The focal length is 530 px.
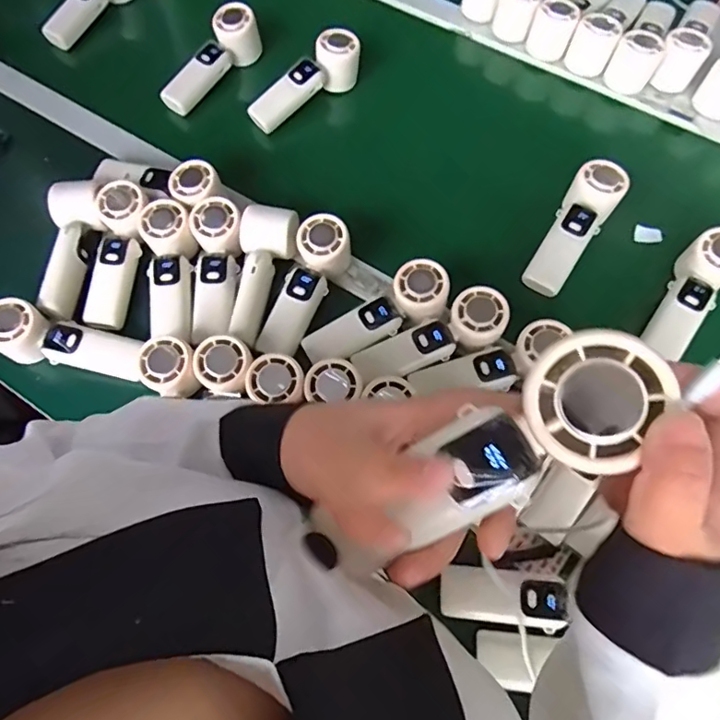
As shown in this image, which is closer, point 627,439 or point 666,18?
point 627,439

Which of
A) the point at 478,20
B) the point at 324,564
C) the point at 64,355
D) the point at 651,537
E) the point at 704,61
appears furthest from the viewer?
the point at 478,20

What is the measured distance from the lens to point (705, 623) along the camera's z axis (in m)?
0.202

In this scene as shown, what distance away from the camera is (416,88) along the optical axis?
852 mm

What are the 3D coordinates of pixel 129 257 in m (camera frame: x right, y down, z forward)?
(-0.260, -0.115, 0.594)

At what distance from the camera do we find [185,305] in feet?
1.894

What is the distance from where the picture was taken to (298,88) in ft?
2.263

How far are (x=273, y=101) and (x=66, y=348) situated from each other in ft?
1.320

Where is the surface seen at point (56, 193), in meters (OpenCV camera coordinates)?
(-0.343, -0.189, 0.595)

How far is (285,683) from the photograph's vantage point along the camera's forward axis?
17.9 cm

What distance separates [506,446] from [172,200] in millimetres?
502

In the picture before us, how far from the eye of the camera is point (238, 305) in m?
0.558

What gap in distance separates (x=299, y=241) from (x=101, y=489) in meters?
0.407

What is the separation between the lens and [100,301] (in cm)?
59.0

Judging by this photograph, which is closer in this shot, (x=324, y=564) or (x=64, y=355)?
(x=324, y=564)

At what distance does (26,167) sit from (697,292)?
2.714ft

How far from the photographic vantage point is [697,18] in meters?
0.752

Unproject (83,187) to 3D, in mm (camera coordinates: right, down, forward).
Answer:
(-313, -195, 595)

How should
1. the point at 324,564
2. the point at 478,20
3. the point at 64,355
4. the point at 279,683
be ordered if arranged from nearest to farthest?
the point at 279,683 → the point at 324,564 → the point at 64,355 → the point at 478,20

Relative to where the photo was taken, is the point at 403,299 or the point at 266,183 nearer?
the point at 403,299

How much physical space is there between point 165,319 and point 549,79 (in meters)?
0.636

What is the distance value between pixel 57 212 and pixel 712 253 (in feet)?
2.337

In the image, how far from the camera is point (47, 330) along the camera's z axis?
0.554 m
